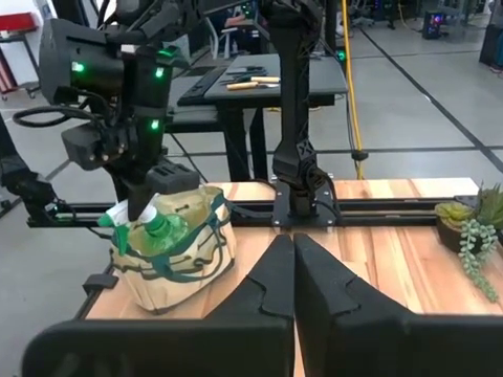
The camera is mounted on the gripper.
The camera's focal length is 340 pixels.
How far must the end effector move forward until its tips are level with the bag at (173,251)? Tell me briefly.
I'd say 12.8 inches.
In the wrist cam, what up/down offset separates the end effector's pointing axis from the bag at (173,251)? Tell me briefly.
Jog 7.7 inches down.
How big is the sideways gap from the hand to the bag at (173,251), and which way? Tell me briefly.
Just about 5.2 inches to the left.
